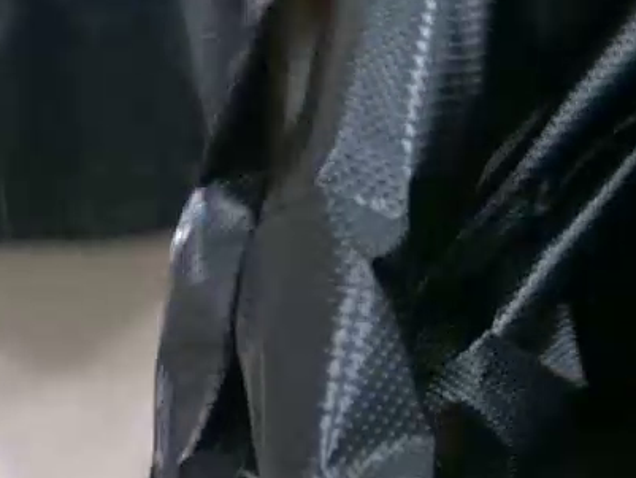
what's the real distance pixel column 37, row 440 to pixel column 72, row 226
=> About 150 millimetres.
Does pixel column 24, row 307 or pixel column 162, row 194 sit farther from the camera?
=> Pixel column 24, row 307.
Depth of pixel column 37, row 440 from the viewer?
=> About 495 millimetres.
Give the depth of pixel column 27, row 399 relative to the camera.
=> About 485 millimetres.
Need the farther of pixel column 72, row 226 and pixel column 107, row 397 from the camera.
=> Pixel column 107, row 397.
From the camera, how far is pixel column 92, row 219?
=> About 405 millimetres.
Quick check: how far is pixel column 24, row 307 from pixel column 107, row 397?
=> About 78 millimetres.
